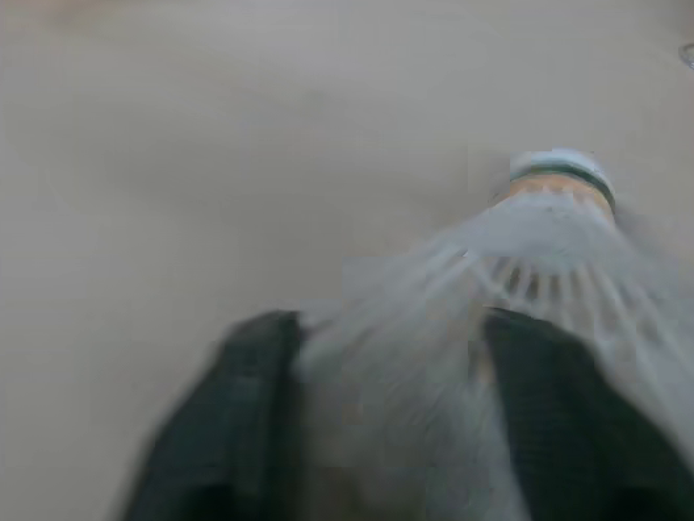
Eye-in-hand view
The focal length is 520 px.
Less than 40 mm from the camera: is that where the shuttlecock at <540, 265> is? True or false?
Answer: false
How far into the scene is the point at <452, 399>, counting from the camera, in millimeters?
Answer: 89 mm
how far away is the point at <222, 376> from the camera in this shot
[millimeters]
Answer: 69 mm
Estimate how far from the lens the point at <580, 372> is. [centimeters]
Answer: 7.3 cm
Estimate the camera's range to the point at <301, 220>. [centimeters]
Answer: 11.6 cm
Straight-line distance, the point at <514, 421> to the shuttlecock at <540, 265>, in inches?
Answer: 1.6 in
